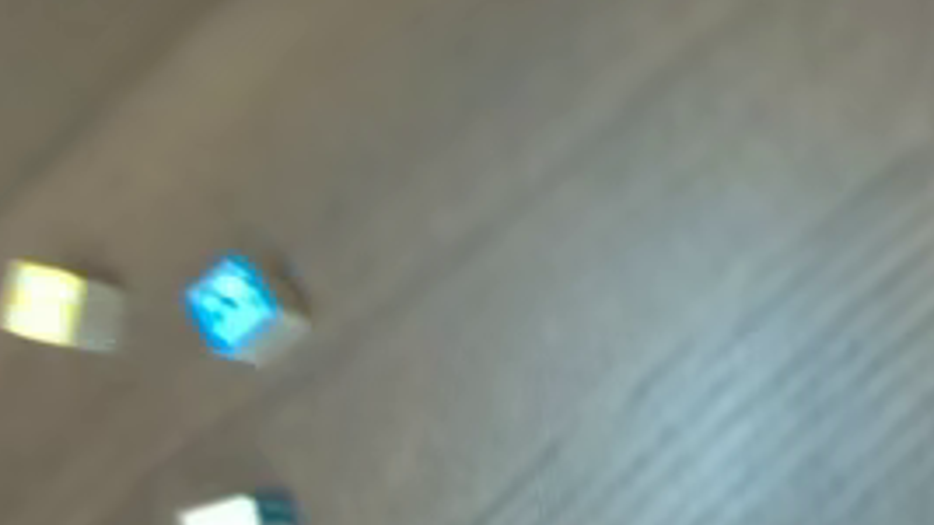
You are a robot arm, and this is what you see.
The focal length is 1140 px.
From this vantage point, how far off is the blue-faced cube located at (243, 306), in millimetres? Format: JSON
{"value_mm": 455}
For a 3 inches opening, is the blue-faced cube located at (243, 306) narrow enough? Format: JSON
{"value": true}
